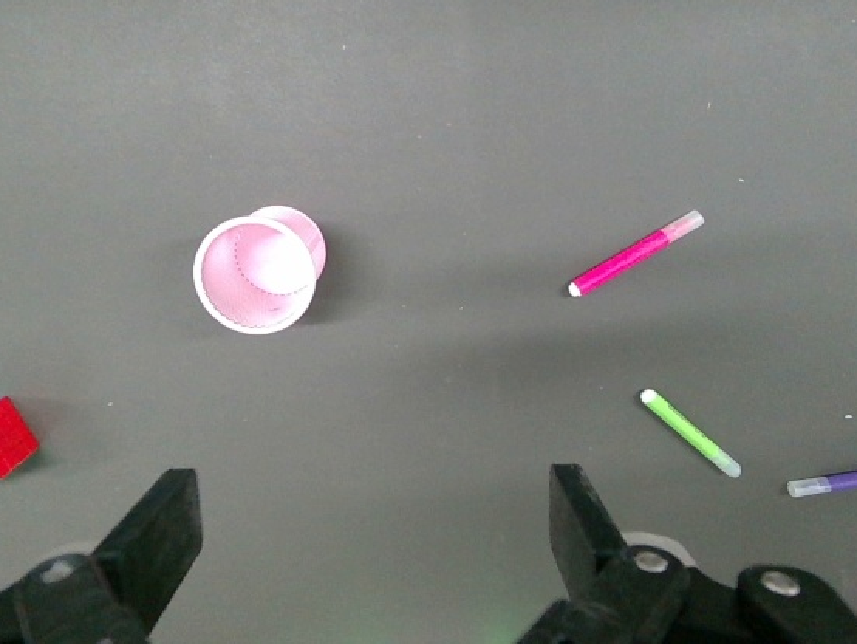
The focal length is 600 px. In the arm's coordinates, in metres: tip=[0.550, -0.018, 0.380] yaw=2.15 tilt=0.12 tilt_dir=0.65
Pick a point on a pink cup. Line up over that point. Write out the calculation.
Pink cup: at (259, 273)
Going straight down, the gripper lands at: (399, 261)
Gap right in the picture ≈ -0.126 m
Gap up in the picture ≈ -0.006 m
Picture right, in the arm's axes = (cos(yaw), sin(yaw)) = (cos(2.15), sin(2.15)) = (-0.547, 0.837)
Picture up, in the arm's axes = (-sin(yaw), cos(yaw)) = (-0.837, -0.547)
Move = gap right · picture right + gap up · picture up = -0.126 · (-0.547, 0.837) + (-0.006) · (-0.837, -0.547) = (0.074, -0.102) m
New position = tip + move = (0.550, -0.018) + (0.074, -0.102) = (0.624, -0.120) m
Distance to move = √(0.074² + (-0.102)²) = 0.126 m
Lined up before the move (within 0.02 m)? 0.126 ≥ 0.02, so no
